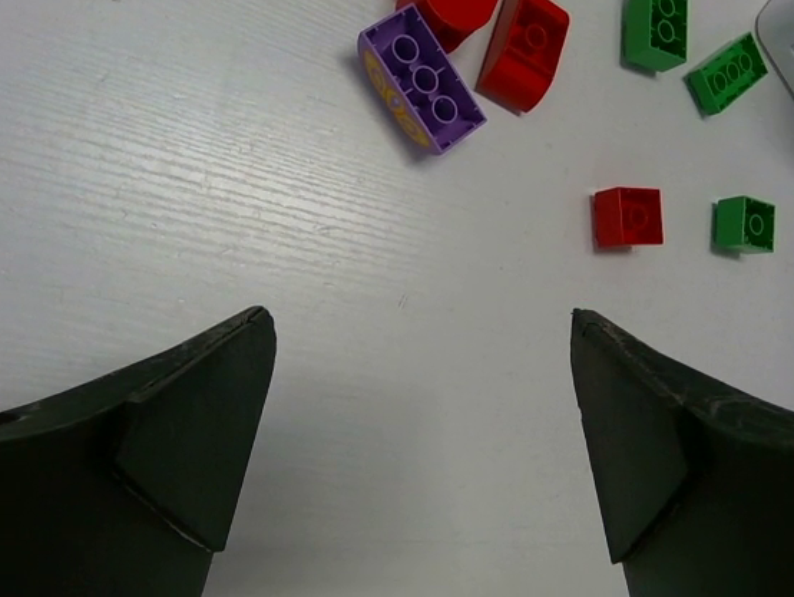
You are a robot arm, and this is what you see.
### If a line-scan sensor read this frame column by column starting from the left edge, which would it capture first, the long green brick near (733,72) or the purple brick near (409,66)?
The purple brick

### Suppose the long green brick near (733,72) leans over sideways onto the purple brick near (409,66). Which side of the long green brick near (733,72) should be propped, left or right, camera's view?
Left

